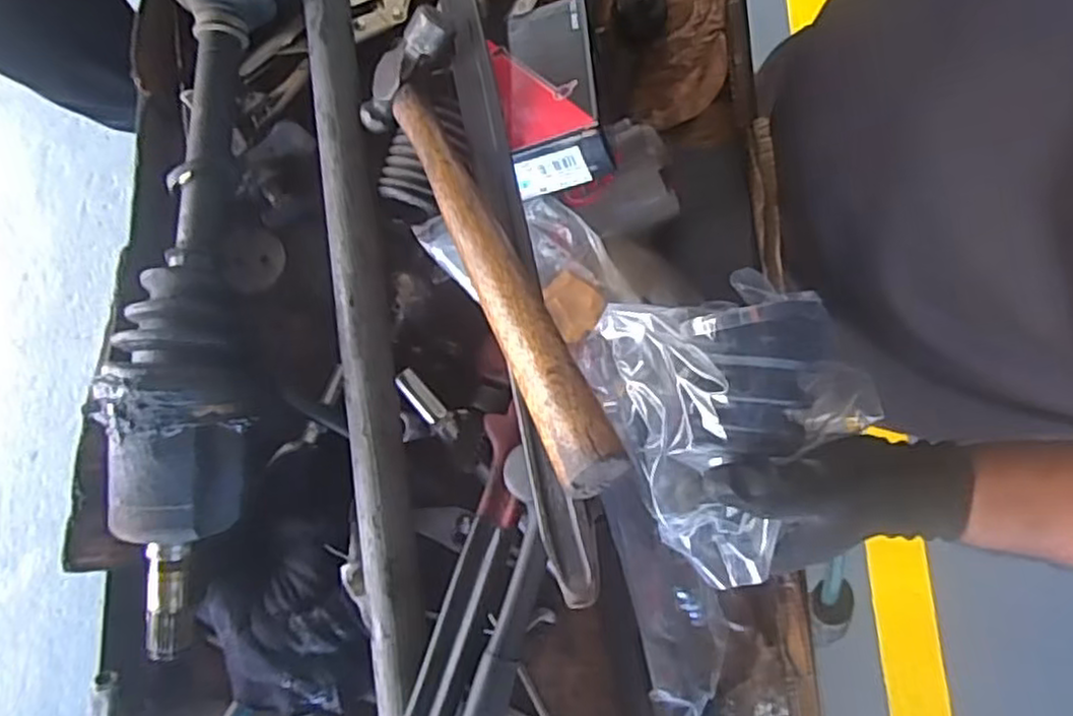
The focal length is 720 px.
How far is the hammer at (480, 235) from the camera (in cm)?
39.6
